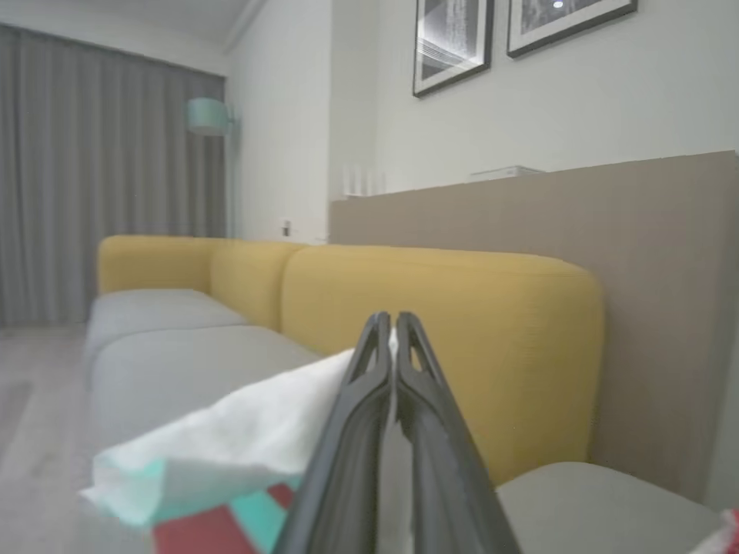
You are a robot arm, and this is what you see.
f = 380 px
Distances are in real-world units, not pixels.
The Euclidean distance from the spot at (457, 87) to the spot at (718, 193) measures 116 cm.
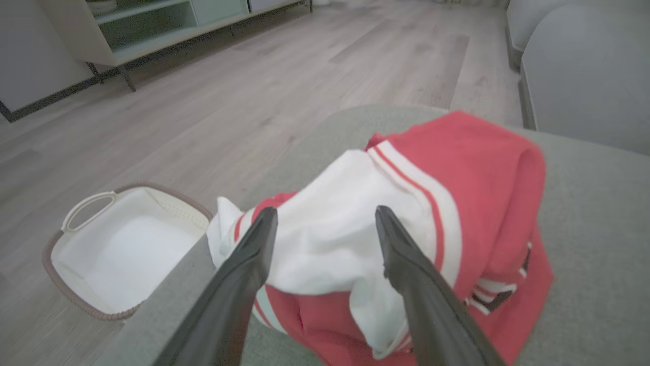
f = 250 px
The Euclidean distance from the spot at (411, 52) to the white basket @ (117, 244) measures 173 cm.
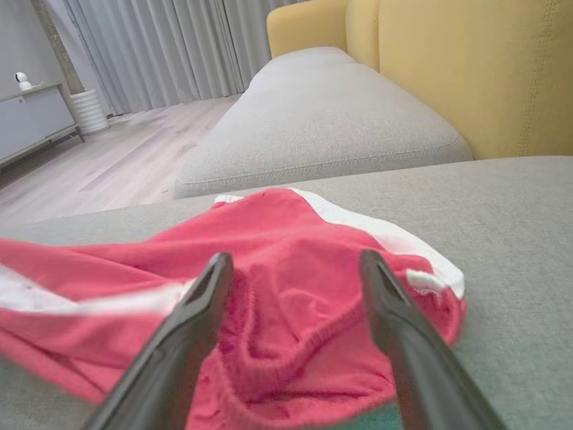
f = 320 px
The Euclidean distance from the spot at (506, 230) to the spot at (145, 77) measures 402 cm.
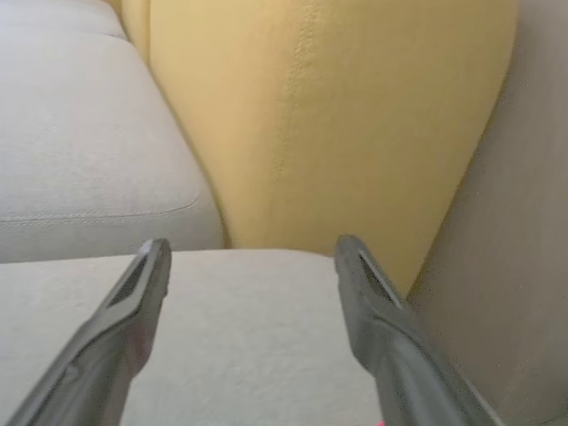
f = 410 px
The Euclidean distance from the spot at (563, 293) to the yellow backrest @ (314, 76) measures 39 cm.
